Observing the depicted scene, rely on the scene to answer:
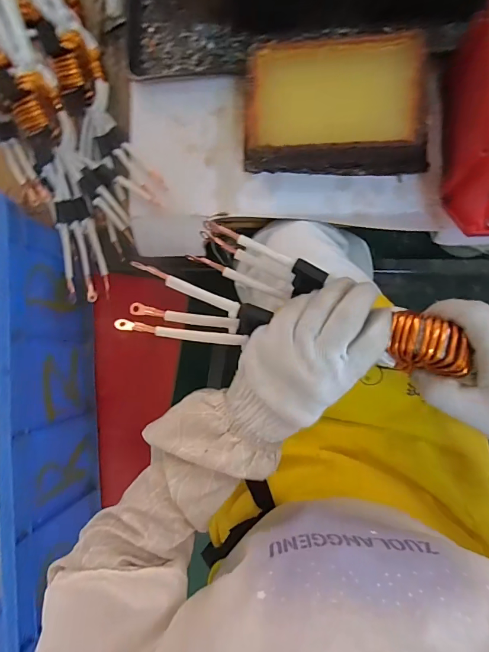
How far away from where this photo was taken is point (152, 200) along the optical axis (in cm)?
52.8

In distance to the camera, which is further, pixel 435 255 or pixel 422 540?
pixel 435 255

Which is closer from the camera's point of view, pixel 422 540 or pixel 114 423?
pixel 422 540

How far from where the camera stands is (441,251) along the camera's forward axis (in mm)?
1069

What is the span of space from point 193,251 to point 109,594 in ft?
1.32

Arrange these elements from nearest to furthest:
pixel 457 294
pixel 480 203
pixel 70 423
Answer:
pixel 480 203 < pixel 70 423 < pixel 457 294

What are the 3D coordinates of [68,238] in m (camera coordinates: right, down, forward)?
(-0.255, -0.127, 0.559)

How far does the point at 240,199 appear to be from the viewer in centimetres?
52.0

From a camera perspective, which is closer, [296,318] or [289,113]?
[296,318]

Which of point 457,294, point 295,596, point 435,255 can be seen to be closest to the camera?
point 295,596

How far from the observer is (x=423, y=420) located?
0.42 meters

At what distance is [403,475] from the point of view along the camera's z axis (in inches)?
15.83

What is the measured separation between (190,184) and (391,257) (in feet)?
2.56

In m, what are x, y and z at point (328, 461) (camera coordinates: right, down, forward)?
(0.089, 0.144, 0.412)

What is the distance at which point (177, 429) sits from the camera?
316 millimetres

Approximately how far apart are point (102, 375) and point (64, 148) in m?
0.33

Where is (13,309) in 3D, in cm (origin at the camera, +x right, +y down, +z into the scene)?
(-26.8, -2.0, 44.7)

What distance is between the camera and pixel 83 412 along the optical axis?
59.2 centimetres

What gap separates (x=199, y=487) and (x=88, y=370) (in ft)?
1.19

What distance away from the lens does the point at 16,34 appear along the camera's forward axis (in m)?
0.49

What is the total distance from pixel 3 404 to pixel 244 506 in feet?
0.95

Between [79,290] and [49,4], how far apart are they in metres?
0.36

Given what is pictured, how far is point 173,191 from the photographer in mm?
530
